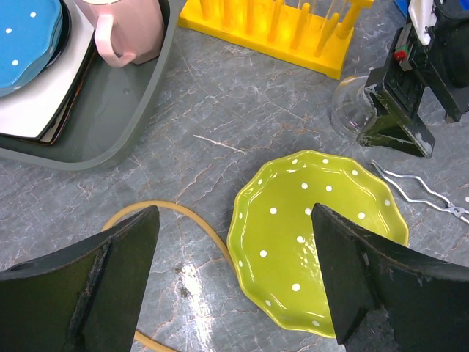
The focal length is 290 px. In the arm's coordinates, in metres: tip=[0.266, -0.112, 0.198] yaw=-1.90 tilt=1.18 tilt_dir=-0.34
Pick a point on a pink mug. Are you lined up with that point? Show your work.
Pink mug: pixel (129, 26)
Where the gripper would land if it went straight down: (237, 240)
Error right in the picture ≈ -0.114 m
Error up in the picture ≈ 0.218 m
Picture right, in the arm's axes = (cos(yaw), sin(yaw)) = (cos(-1.90), sin(-1.90)) = (-0.323, -0.946)
Picture up, in the arm's axes = (-sin(yaw), cos(yaw)) = (0.946, -0.323)
Move = error right × picture right + error up × picture up = -0.114 × (-0.323, -0.946) + 0.218 × (0.946, -0.323) = (0.243, 0.037) m
Target = tip + move = (0.266, -0.112) + (0.243, 0.037) = (0.509, -0.075) m
Length of the move = √(0.243² + 0.037²) = 0.246 m
Lined up (within 0.02 m)? 0.246 ≥ 0.02, so no
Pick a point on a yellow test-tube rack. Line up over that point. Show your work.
Yellow test-tube rack: pixel (292, 34)
Where the gripper would land if it went straight down: (237, 240)
Error right in the picture ≈ 0.075 m
Error up in the picture ≈ 0.266 m
Picture right, in the arm's axes = (cos(yaw), sin(yaw)) = (cos(-1.90), sin(-1.90)) = (-0.323, -0.946)
Picture up, in the arm's axes = (-sin(yaw), cos(yaw)) = (0.946, -0.323)
Move = error right × picture right + error up × picture up = 0.075 × (-0.323, -0.946) + 0.266 × (0.946, -0.323) = (0.227, -0.157) m
Target = tip + move = (0.266, -0.112) + (0.227, -0.157) = (0.493, -0.269) m
Length of the move = √(0.227² + (-0.157)²) = 0.276 m
Lined up to begin with (within 0.02 m)? 0.276 ≥ 0.02, so no
